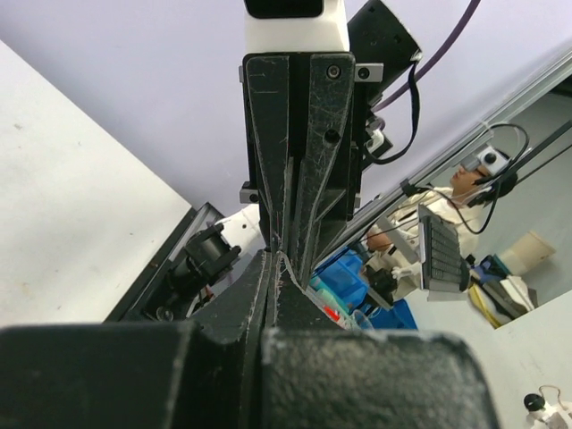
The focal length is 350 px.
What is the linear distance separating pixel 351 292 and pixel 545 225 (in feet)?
7.763

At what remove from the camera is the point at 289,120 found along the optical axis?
0.182m

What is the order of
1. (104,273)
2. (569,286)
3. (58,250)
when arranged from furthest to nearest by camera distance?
(569,286)
(104,273)
(58,250)

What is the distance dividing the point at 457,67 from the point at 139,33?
0.646 metres

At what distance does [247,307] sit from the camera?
3.44 inches

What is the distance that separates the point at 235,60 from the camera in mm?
731

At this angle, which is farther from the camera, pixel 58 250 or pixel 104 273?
pixel 104 273

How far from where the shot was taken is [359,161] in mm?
215

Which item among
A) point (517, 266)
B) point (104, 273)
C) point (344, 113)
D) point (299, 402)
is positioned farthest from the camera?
point (517, 266)

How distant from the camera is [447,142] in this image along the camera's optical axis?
755mm

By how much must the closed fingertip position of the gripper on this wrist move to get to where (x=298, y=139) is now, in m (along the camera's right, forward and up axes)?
(0.012, 0.039, 0.059)

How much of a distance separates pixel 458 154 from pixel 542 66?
0.210 metres

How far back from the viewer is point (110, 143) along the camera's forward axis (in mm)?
753

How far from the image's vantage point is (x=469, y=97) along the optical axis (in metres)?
0.706

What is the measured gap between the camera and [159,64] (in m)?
0.745

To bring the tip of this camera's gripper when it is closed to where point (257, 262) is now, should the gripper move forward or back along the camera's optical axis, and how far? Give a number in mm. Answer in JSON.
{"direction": "back", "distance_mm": 21}

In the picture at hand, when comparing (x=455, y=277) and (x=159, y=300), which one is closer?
(x=159, y=300)

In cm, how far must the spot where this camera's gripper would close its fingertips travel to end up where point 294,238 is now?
2.1

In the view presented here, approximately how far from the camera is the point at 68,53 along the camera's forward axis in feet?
2.454

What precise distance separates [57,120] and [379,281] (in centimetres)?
128.1

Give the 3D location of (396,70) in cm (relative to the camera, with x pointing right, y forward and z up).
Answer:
(8.0, 24.9, 10.6)

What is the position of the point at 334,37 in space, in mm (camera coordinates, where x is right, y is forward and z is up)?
(27, 188, 98)

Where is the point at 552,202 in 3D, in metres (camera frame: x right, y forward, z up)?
(2.154, 2.784, 0.129)

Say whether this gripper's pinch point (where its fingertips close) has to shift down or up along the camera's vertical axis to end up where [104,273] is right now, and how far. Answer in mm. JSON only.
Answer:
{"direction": "down", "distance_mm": 67}

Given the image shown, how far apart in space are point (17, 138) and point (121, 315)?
34.6 cm

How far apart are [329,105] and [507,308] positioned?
274.4cm
